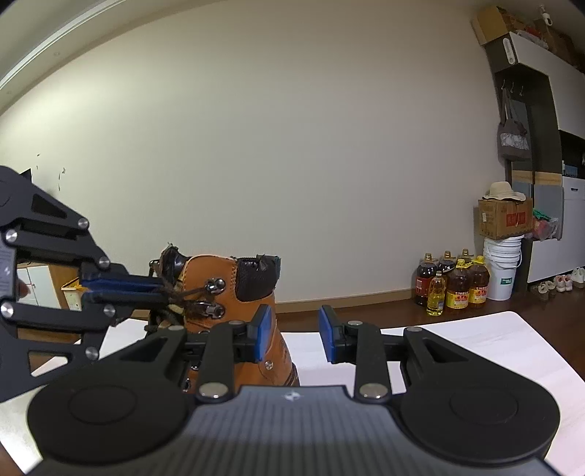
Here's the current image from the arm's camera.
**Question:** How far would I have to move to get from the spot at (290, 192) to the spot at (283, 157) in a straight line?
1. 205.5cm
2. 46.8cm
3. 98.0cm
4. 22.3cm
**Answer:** 4. 22.3cm

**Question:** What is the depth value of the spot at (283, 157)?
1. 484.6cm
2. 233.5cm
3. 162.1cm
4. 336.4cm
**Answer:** 3. 162.1cm

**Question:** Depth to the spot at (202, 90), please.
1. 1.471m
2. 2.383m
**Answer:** 1. 1.471m

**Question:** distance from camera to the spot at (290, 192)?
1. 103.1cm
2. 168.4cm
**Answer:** 2. 168.4cm

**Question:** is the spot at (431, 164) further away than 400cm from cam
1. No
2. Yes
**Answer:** 1. No

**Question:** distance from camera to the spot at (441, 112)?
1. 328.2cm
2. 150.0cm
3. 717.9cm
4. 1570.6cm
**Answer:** 2. 150.0cm

